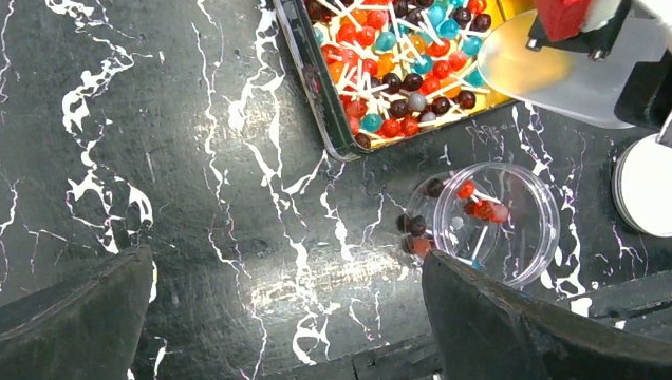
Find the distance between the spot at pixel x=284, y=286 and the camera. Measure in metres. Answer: Approximately 0.321 metres
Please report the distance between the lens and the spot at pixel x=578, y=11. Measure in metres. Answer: Approximately 0.130 metres
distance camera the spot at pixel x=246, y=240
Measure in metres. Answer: Approximately 0.315 metres
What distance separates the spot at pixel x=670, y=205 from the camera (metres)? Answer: Approximately 0.406 metres
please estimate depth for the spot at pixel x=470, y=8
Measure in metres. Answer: Approximately 0.353 metres
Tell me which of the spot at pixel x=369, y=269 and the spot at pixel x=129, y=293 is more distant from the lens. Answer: The spot at pixel x=369, y=269
